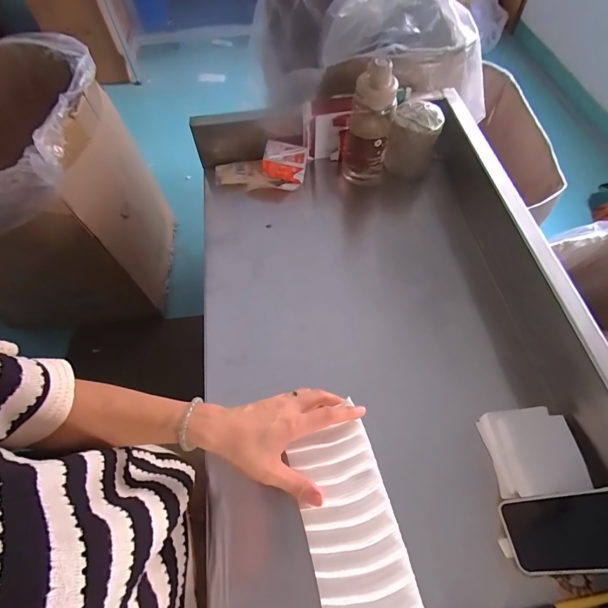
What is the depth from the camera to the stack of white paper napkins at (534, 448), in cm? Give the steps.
Edges: (476, 424), (592, 488)
Physical size across the view ≈ 17.3 cm
Apparent size = √((592 − 476)² + (488 − 424)²) = 132 px
Focal length ≈ 350 px
Depth = focal length × physical size ÷ apparent size = 350 × 17.3 ÷ 132 = 45.9 cm
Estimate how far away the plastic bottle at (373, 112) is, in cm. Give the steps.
Edges: (382, 57), (360, 183)
Physical size across the view ≈ 23.2 cm
Apparent size = √((382 − 360)² + (183 − 57)²) = 128 px
Depth = focal length × physical size ÷ apparent size = 350 × 23.2 ÷ 128 = 63.4 cm
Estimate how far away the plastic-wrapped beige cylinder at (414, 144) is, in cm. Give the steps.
Edges: (426, 101), (401, 177)
Physical size across the view ≈ 15.2 cm
Apparent size = √((426 − 401)² + (177 − 101)²) = 80 px
Depth = focal length × physical size ÷ apparent size = 350 × 15.2 ÷ 80 = 66.5 cm
